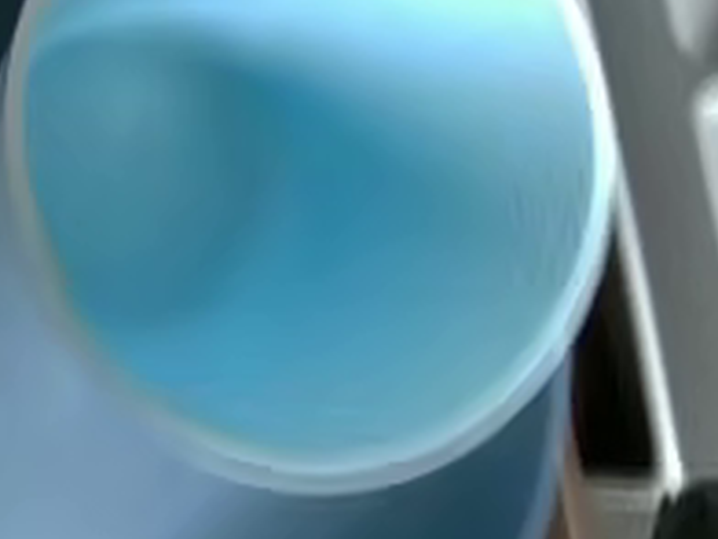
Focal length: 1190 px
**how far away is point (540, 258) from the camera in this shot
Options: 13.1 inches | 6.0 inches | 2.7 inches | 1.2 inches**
6.0 inches

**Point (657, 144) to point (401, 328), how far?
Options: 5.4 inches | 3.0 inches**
3.0 inches

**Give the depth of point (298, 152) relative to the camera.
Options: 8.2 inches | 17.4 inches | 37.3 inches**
8.2 inches

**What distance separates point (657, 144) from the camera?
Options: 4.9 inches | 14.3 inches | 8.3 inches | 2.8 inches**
8.3 inches

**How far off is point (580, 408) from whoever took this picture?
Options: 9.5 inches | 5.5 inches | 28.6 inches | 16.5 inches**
9.5 inches

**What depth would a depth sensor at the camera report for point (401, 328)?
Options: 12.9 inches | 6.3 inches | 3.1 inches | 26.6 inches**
6.3 inches

